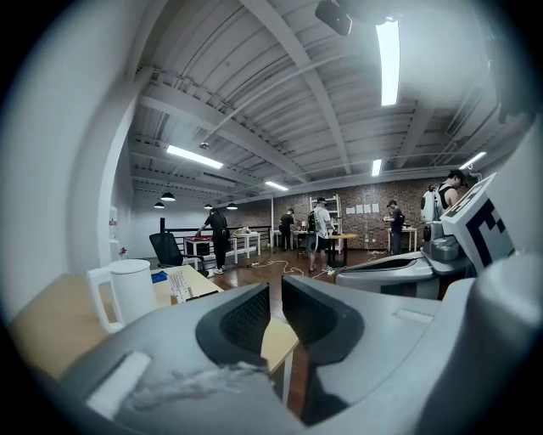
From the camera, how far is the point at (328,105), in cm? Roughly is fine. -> 138 centimetres
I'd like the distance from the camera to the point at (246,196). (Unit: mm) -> 5902 millimetres
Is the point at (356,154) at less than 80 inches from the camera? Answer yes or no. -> no
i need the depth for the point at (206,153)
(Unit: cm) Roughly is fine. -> 307 centimetres
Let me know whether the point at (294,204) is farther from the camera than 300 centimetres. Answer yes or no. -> yes
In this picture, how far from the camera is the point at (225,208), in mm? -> 6155 millimetres
